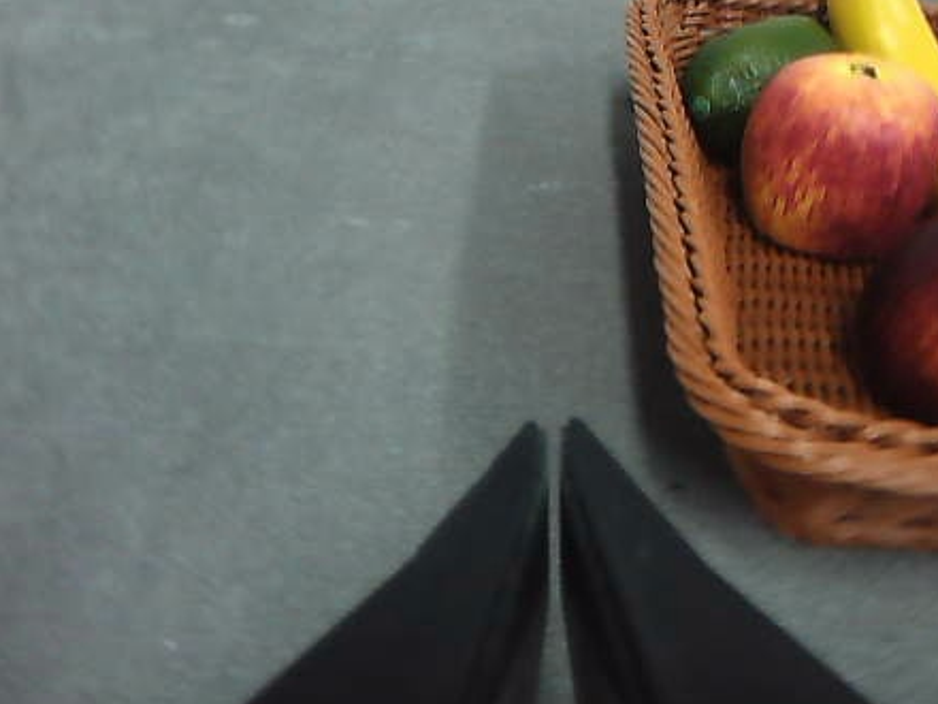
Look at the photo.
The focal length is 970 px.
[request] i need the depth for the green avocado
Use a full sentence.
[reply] From the lens, the green avocado is about 38.4 centimeters away.
